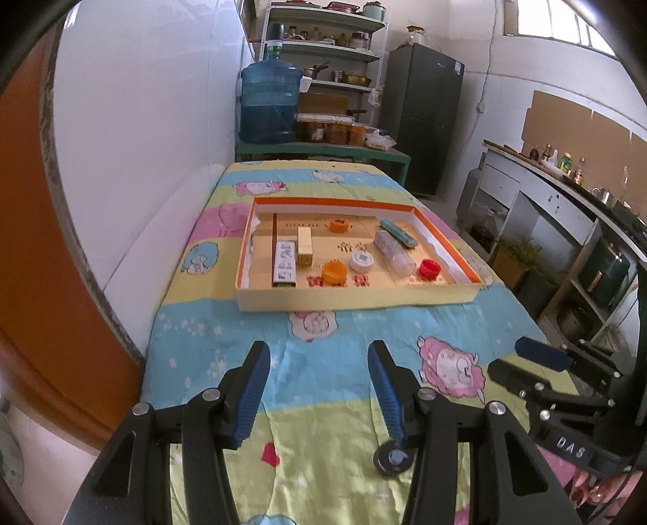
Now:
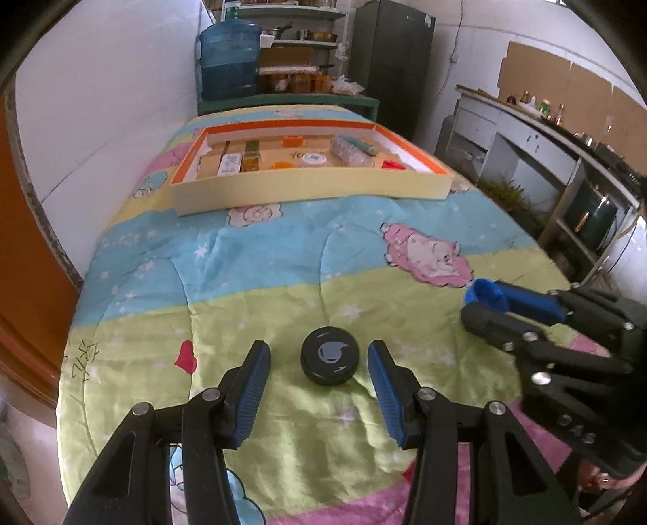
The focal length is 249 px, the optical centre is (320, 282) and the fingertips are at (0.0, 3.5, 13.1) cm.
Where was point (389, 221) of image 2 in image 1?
[424, 334]
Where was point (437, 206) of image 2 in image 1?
[464, 311]
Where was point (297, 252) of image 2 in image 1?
[353, 370]
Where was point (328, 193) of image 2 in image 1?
[375, 303]
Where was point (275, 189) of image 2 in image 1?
[331, 302]
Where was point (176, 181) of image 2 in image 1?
[239, 284]
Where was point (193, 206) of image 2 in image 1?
[255, 307]
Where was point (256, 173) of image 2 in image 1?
[315, 285]
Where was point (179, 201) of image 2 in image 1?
[242, 302]
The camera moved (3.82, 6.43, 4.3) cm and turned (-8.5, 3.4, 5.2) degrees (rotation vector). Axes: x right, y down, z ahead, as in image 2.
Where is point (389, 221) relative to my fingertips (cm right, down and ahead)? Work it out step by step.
Match in image 1: (424, 334)
Lens distortion: too large to triangulate
Depth by eye ≈ 21.6 cm
Right of the camera ≈ 6.3 cm
Down from the camera ≈ -5.6 cm
Offset = (right, down, depth) − fingertips = (6.3, -5.6, 21.6) − (0.0, 3.5, 13.1) = (6.3, -9.1, 8.5) cm
Would closing now pinch that exact spot? no
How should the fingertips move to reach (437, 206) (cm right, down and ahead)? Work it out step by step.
Match in image 1: (464, 311)
Lens distortion: too large to triangulate
Depth by eye ≈ 24.8 cm
Right of the camera ≈ 13.2 cm
Down from the camera ≈ -8.5 cm
Offset = (right, down, depth) − fingertips = (13.2, -8.5, 24.8) − (0.0, 3.5, 13.1) = (13.2, -12.0, 11.7) cm
Would closing now pinch that exact spot? no
